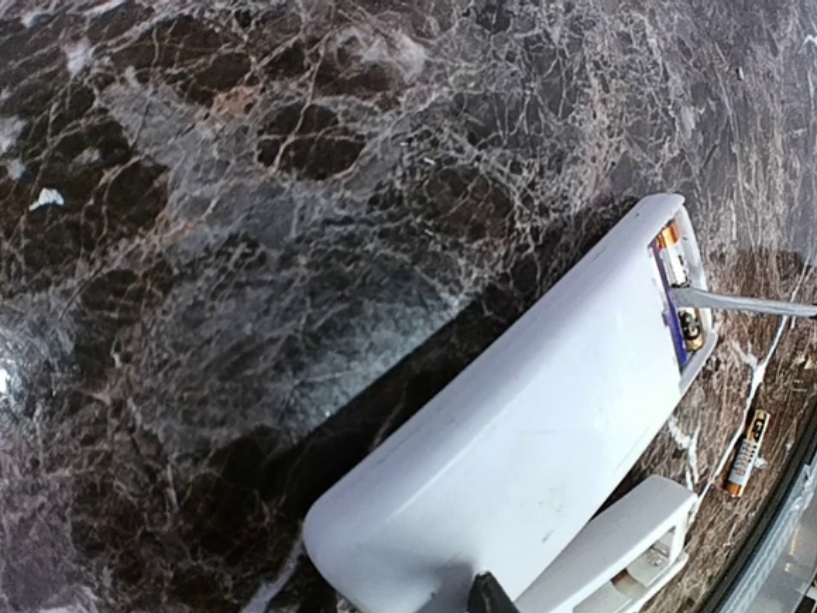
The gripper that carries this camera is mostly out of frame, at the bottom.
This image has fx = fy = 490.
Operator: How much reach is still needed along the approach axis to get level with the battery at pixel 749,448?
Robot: 87 mm
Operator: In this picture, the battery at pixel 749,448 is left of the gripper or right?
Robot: right
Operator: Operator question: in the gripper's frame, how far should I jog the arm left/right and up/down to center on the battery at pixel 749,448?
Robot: right by 168 mm, then down by 35 mm
